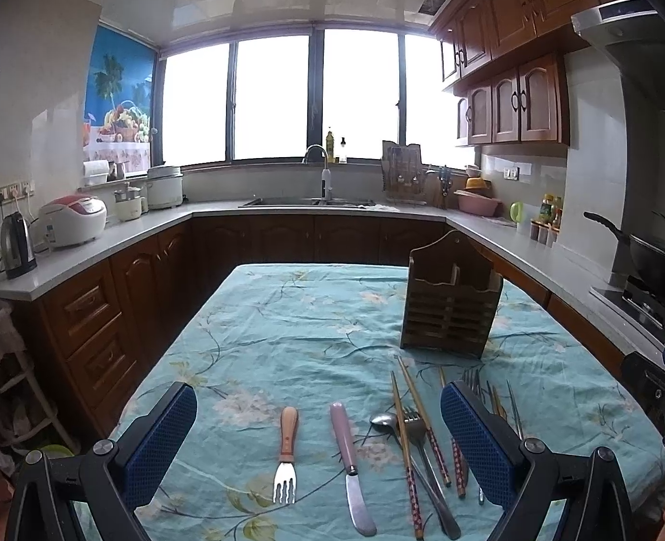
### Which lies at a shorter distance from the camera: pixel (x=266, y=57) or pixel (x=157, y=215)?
pixel (x=157, y=215)

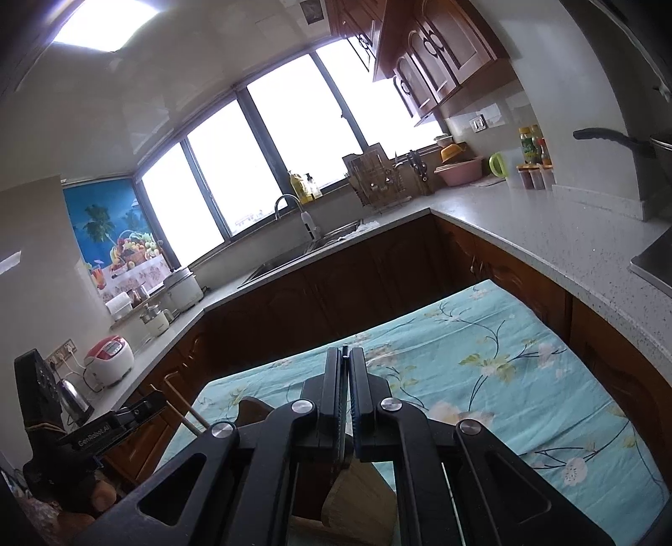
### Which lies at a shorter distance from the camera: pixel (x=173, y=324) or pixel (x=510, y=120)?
pixel (x=510, y=120)

